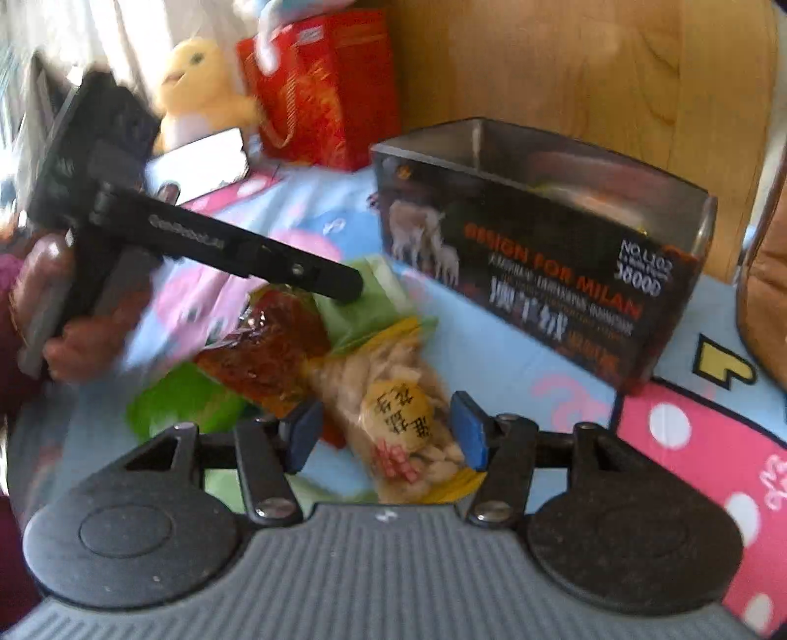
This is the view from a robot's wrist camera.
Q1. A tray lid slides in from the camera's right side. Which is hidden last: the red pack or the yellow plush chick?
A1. the yellow plush chick

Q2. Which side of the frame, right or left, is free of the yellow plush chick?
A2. right

